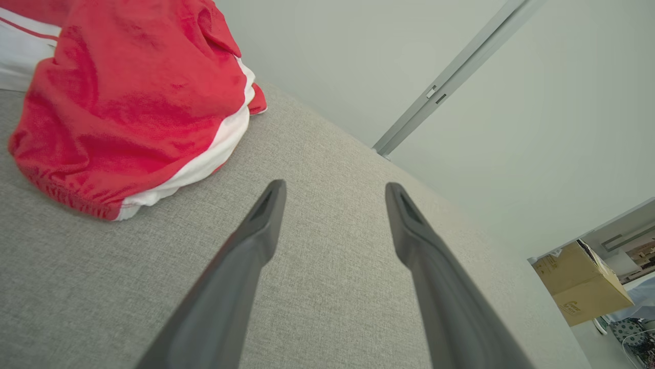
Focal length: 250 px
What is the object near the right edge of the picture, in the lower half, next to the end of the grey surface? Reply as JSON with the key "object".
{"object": "cardboard box"}

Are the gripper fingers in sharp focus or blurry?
Somewhat blurry

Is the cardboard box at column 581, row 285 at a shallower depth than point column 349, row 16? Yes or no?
no

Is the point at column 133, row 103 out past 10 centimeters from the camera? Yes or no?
yes

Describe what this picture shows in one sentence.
Two dark gripper fingers reach over a grey fabric-like surface with a red and white piece of clothing at the upper left, pale wall panels behind, and an open cardboard box off to the right.

